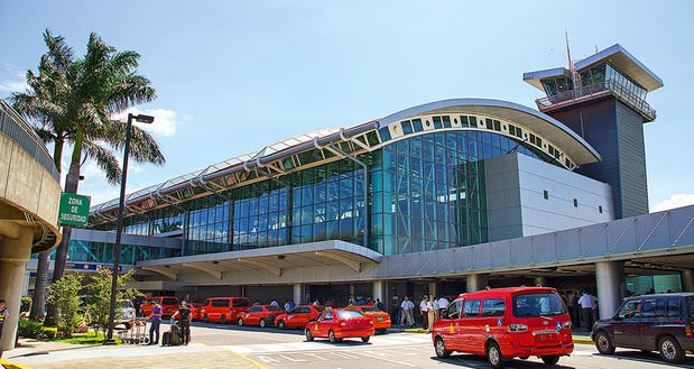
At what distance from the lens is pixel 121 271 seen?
164ft

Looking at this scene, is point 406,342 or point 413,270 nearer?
point 406,342

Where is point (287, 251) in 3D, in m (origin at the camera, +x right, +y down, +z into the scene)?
(-3.81, 4.31, 34.69)

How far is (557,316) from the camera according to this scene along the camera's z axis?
12539 millimetres

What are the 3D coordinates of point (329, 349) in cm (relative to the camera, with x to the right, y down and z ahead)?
(-60, 548, 1800)

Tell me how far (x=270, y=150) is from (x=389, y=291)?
13.5 meters

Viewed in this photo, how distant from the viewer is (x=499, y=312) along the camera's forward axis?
42.3ft

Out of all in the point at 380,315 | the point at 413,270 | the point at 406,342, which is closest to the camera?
the point at 406,342

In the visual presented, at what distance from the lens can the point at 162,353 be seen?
54.3 ft

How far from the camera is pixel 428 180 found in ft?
123

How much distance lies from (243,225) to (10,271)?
88.9 feet

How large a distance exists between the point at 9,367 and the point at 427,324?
1923cm

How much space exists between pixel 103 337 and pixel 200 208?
28.9m

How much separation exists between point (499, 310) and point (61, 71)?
24856mm

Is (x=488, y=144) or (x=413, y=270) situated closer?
(x=413, y=270)

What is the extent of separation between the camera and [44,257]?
24.8m

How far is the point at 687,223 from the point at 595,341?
6699 millimetres

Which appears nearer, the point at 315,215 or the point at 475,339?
the point at 475,339

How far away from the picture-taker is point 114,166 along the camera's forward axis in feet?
99.0

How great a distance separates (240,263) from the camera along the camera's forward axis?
41625mm

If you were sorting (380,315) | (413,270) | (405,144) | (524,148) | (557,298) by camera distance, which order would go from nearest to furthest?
(557,298) → (380,315) → (413,270) → (405,144) → (524,148)

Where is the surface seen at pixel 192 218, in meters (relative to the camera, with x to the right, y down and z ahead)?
(-14.69, 3.19, 51.44)

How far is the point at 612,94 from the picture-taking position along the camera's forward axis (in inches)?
1944
